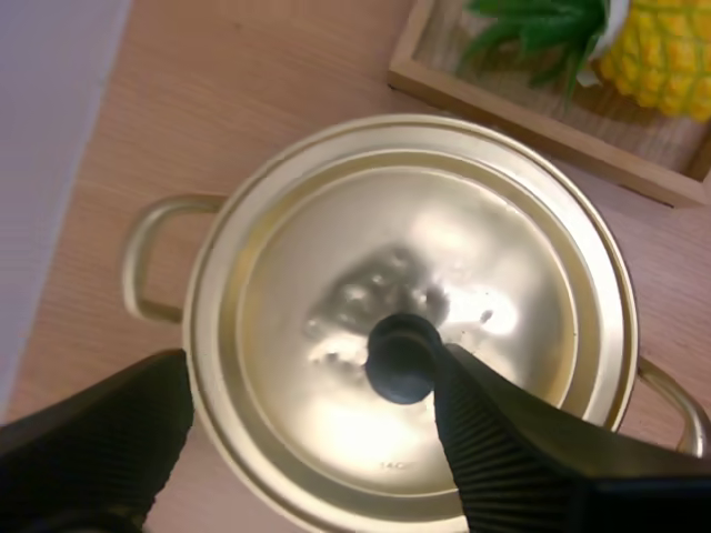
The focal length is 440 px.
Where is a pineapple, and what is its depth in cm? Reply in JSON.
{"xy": [664, 54], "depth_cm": 15.9}
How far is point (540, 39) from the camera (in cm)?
16.9
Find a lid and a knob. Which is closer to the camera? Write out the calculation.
Lid: at (489, 254), depth ≈ 16.0 cm
Knob: at (399, 359), depth ≈ 13.6 cm
Depths: 13.6 < 16.0
Answer: knob
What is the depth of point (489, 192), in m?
0.158
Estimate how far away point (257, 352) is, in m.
0.171
